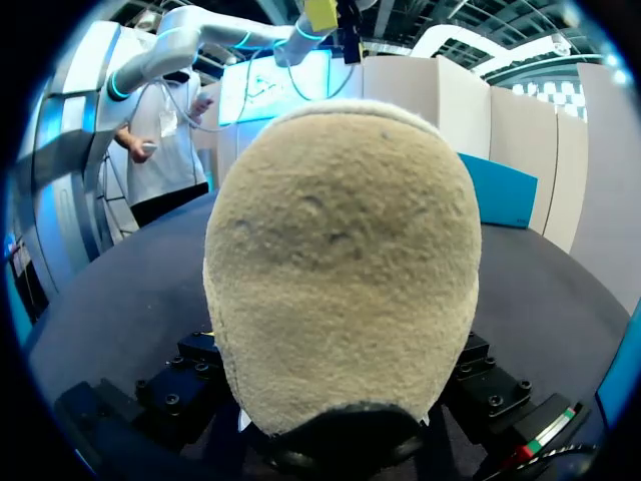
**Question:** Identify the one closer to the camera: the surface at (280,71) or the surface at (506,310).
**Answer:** the surface at (506,310)

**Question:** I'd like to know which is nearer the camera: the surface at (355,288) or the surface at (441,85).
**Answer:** the surface at (355,288)

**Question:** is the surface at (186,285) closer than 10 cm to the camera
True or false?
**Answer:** false

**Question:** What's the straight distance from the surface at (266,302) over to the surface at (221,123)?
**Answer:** 215.3 cm

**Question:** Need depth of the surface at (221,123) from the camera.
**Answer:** 152.8 cm

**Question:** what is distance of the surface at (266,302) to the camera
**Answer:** 4.2 cm

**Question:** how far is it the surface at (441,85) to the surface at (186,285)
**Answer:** 195.3 cm

